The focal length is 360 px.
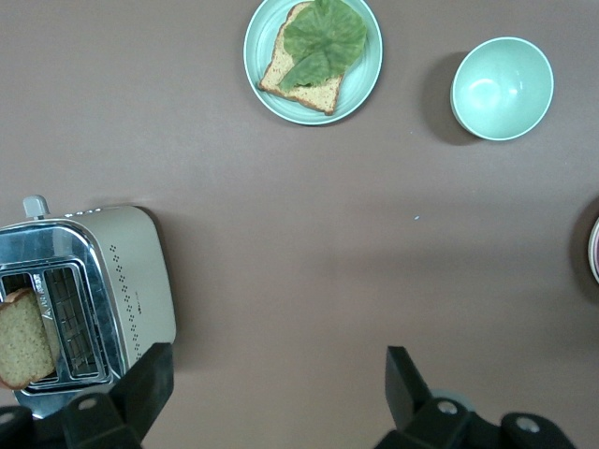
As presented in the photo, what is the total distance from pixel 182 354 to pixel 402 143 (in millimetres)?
503

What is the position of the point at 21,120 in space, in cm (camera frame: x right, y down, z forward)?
(-44.1, -17.0, 56.4)

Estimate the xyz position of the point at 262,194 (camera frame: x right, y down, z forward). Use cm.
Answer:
(-6.3, -5.4, 57.2)

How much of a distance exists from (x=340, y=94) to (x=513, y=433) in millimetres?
511

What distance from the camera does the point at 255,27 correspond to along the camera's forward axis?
520 mm

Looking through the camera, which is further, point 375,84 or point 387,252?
point 387,252

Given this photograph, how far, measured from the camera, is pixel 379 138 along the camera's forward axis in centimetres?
55.5

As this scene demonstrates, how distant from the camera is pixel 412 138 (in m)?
0.553

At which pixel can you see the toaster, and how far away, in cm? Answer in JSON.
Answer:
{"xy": [89, 299], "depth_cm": 42.0}

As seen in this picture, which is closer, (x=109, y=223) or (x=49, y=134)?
(x=109, y=223)

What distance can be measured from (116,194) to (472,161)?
1.844 ft

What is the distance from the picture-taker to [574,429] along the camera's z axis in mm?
619

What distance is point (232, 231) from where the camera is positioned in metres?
0.583

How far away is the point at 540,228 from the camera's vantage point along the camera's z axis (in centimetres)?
56.9

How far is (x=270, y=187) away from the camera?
570mm

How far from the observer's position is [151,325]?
19.96 inches

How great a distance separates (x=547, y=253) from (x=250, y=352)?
0.510 m

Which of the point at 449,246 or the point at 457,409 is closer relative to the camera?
the point at 457,409
